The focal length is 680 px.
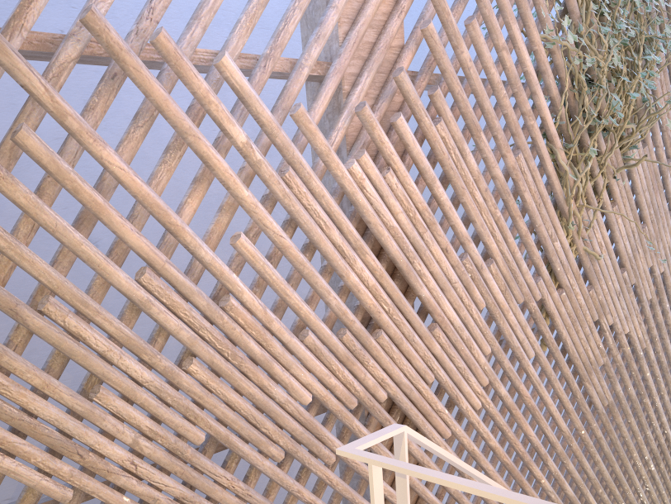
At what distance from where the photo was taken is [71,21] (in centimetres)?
298

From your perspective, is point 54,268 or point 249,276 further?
point 249,276

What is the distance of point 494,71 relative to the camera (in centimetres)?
222

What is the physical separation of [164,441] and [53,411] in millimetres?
242

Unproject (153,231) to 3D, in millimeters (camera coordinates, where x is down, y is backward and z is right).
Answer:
(-75, -3123, -776)

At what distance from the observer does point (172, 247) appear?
4.81 ft

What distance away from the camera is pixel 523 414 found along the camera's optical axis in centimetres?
258

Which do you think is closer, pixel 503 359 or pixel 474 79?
pixel 474 79

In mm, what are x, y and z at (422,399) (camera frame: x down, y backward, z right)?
(405, -1978, 254)

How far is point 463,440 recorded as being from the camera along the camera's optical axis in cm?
215

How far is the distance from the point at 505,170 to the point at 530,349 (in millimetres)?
577

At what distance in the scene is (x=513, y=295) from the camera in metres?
2.37

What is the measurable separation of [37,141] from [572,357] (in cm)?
212

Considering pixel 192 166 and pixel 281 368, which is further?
pixel 192 166

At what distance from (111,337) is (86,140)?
0.33 metres

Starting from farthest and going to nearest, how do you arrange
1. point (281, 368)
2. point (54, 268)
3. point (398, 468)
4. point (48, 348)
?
point (48, 348) → point (281, 368) → point (54, 268) → point (398, 468)

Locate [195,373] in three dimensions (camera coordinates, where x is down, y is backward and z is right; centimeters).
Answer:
(23, -141, -29)

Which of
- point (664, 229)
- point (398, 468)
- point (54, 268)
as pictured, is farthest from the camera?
point (664, 229)

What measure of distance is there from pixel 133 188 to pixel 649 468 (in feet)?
10.4

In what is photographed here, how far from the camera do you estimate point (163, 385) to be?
4.43 feet

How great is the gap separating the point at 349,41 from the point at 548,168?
0.92 m

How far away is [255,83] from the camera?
1652 millimetres

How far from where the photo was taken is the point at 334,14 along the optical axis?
1.83m
